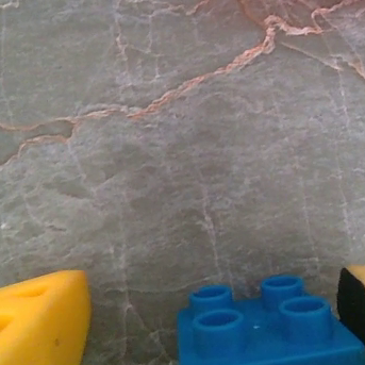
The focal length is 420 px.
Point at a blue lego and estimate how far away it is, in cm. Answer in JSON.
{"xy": [273, 349], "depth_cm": 7.1}
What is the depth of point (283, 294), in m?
0.09
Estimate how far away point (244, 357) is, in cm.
7.0
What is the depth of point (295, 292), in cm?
8.7
